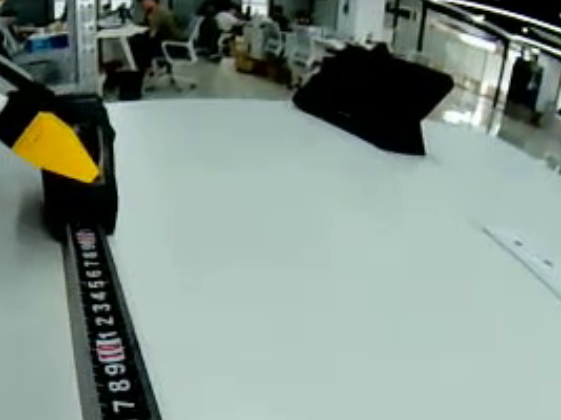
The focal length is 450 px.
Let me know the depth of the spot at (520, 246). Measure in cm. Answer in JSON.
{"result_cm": 36.5}
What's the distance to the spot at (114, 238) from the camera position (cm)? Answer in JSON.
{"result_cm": 27.3}
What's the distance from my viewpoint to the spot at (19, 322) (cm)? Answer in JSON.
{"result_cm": 18.2}
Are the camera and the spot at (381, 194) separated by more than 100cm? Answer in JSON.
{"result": false}
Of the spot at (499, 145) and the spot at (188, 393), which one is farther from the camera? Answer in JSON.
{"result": "spot at (499, 145)"}
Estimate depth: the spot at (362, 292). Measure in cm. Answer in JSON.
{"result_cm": 24.4}
